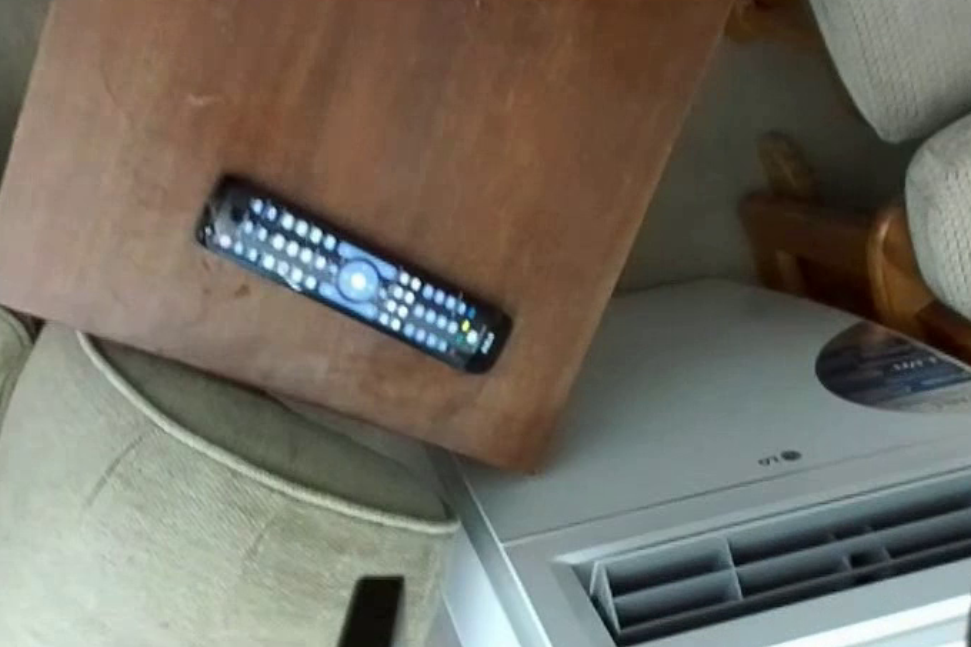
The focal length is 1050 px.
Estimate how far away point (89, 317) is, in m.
0.679
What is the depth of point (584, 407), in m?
0.841
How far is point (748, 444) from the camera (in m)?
0.702
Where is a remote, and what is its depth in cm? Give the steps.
Pixel: (256, 232)
Endpoints: (208, 207), (499, 351)
Span in pixels = sqrt((499 - 208)**2 + (351 - 207)**2) = 325 px
Actual span ~ 21.2 cm
Depth = focal length * actual span / span in pixels = 1050 * 21.2 / 325 = 68.5 cm
